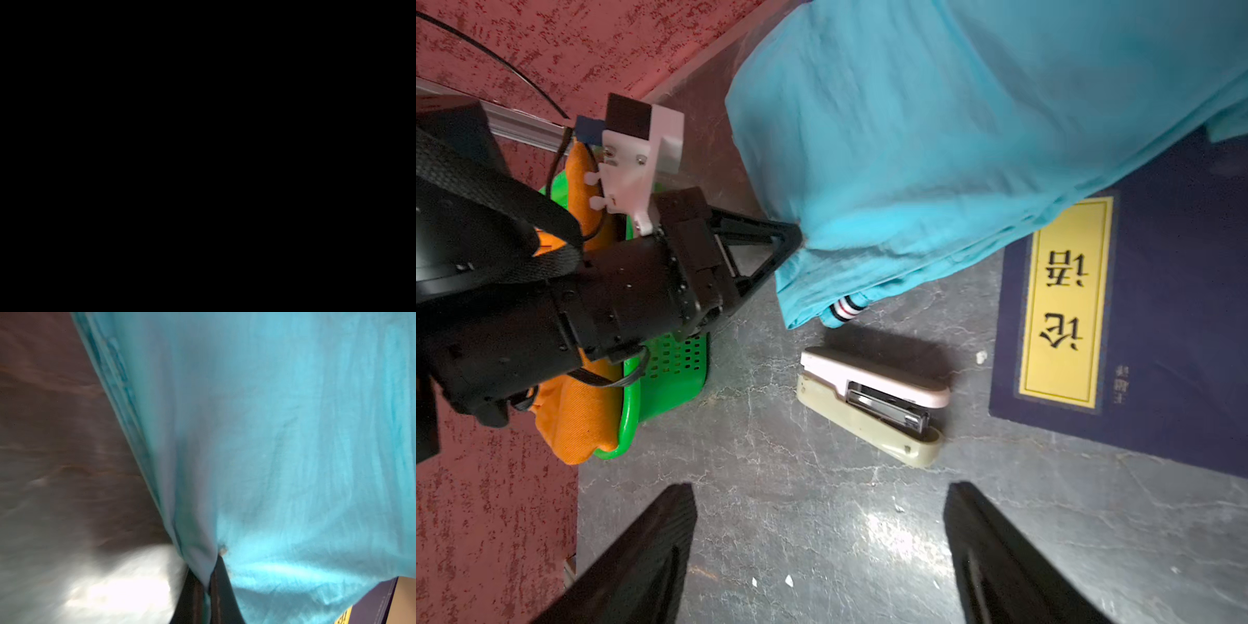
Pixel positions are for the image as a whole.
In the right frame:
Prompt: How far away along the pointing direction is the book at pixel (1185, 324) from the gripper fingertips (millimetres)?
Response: Looks like 68 millimetres.

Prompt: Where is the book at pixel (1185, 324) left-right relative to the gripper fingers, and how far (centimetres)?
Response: Close to 15.7 centimetres right.

